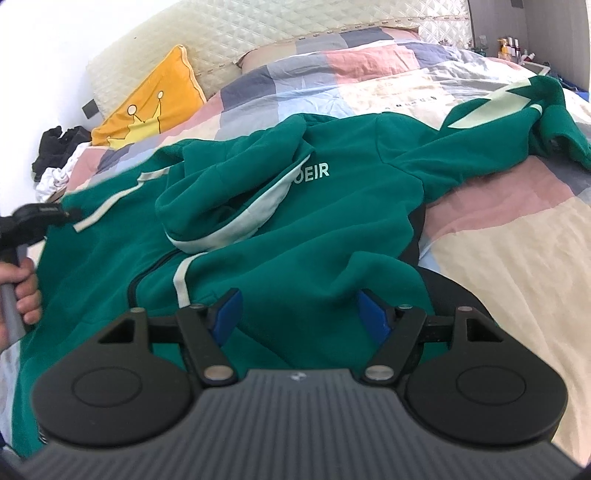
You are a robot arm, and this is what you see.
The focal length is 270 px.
The 3D distance between the point at (211, 86) and the point at (239, 105) comes to 41.3 cm.
The distance between the lens and the point at (387, 314) is 9.5 cm.
Looking through the camera, the point at (266, 81) is about 69.6 cm away.
